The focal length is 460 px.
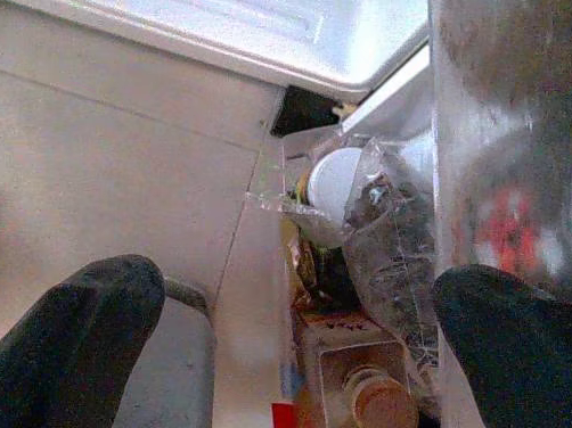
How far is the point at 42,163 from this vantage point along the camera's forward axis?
0.56 m

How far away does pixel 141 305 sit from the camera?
0.289 feet

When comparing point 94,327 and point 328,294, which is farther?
point 328,294

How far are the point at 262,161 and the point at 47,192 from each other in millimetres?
278

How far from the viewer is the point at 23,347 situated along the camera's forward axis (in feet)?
0.20

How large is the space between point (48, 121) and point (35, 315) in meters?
0.57

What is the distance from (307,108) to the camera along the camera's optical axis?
1.911 feet

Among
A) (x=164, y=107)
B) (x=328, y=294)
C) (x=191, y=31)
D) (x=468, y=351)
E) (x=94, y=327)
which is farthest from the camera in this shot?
(x=164, y=107)

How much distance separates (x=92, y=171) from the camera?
569mm

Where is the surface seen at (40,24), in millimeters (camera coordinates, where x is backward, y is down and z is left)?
(-551, -236, 306)

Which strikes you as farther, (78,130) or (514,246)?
(78,130)

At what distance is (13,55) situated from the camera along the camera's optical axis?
547 mm

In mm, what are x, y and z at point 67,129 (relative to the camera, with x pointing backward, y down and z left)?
(-562, -107, 276)

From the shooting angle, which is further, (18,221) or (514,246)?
(18,221)

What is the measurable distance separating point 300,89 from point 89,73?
0.27 m

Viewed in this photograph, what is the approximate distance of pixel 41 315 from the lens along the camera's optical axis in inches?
2.62

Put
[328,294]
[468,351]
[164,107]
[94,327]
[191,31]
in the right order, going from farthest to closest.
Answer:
[164,107], [191,31], [328,294], [468,351], [94,327]

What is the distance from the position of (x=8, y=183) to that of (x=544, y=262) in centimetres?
60.3

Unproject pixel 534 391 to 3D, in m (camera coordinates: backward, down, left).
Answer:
(-0.073, 0.028, -0.039)

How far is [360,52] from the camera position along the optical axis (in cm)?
47.0

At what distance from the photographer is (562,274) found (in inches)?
4.15

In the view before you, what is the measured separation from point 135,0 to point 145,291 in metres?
0.48

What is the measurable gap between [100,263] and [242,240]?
517mm
